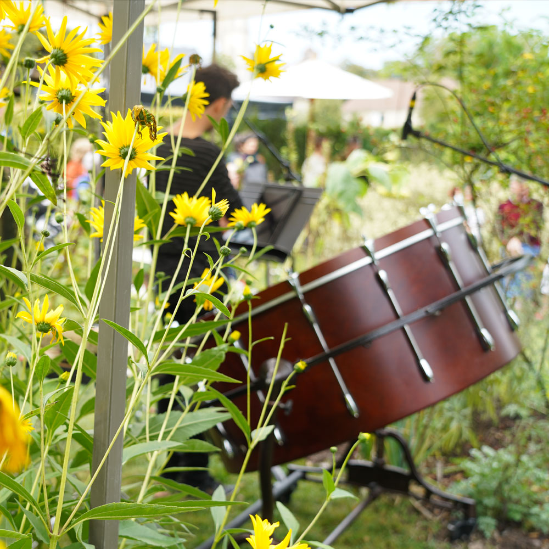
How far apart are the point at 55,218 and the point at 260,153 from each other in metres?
11.0

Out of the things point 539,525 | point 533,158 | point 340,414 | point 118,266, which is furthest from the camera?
point 533,158

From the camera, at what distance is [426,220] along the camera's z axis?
1811 millimetres

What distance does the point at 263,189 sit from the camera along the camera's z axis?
3.32m

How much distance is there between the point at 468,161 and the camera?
2.90 m

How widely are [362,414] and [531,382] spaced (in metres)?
1.54

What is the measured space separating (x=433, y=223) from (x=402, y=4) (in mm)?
1731

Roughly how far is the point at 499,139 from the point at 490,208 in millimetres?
363

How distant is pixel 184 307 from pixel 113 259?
1.48 meters

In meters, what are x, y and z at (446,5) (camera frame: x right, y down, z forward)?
(0.73, -1.15, 2.49)

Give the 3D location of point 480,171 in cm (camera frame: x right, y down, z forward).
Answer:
(106, -53, 299)

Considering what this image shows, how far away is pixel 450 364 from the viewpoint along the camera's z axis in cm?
173

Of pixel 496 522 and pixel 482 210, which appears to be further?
pixel 482 210

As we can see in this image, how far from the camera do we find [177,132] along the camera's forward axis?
6.64 feet

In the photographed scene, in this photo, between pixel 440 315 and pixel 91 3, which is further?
pixel 91 3

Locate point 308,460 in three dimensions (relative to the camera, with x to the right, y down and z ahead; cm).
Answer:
(17, 93, 292)

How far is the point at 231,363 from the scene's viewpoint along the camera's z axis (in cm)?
167

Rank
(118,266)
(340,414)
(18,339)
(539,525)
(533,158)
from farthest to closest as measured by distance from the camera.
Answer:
(533,158) → (539,525) → (340,414) → (18,339) → (118,266)

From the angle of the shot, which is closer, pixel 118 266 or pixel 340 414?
pixel 118 266

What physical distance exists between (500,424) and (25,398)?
2811 millimetres

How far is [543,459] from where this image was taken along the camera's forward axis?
2.38 metres

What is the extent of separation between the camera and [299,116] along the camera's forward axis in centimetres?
1345

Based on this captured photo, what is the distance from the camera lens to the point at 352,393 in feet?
5.41
